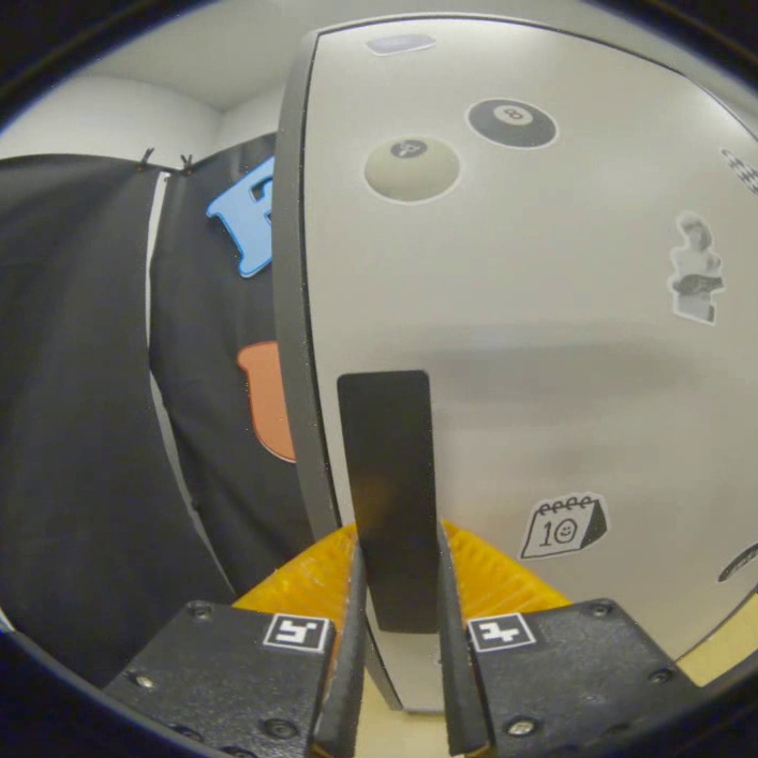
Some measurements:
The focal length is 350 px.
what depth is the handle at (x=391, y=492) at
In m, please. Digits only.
0.120
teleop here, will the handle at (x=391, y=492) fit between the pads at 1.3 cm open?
nope
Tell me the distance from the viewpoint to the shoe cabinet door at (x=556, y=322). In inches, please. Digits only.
5.2
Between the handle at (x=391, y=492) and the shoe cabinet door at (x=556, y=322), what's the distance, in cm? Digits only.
10.1
